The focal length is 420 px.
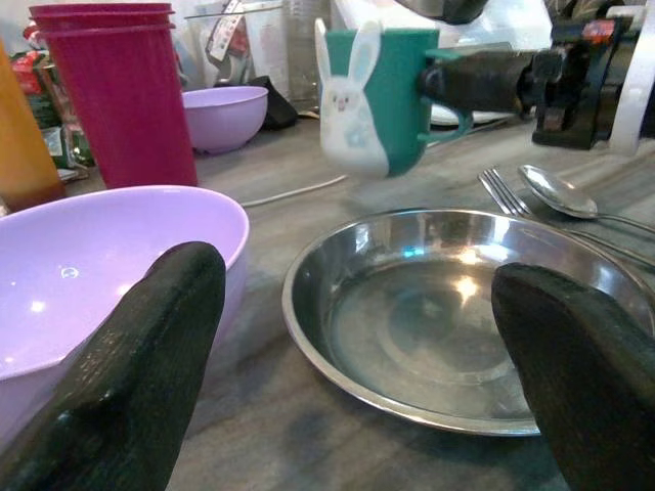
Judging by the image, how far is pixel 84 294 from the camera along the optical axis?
209 mm

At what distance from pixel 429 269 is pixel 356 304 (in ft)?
0.16

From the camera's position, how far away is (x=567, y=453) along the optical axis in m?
0.07

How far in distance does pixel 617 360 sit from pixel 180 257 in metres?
0.08

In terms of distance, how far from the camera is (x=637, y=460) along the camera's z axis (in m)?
0.06

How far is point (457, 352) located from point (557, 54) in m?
0.14

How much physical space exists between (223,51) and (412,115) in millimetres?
418

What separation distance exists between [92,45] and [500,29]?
1.549 ft

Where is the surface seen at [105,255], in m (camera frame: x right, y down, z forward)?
(-0.119, 0.007, 0.220)

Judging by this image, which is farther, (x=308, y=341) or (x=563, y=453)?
(x=308, y=341)

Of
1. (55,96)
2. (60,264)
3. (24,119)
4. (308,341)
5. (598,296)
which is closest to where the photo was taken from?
(598,296)

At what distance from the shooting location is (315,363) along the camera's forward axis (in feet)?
0.50

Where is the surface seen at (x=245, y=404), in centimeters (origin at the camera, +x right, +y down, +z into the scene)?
(-3.5, 6.5, 16.7)

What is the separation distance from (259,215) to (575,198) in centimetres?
23.4

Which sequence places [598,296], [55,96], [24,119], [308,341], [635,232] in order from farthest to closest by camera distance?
[55,96] > [24,119] > [635,232] > [308,341] > [598,296]

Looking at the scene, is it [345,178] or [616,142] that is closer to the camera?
[616,142]

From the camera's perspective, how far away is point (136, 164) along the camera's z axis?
1.158ft

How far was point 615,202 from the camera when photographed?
315 mm

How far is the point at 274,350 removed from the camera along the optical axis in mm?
192

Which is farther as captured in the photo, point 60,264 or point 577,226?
point 577,226

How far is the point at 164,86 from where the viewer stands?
1.132ft

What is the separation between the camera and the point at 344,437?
152 mm

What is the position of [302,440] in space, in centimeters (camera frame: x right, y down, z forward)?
(-1.1, 7.2, 15.2)
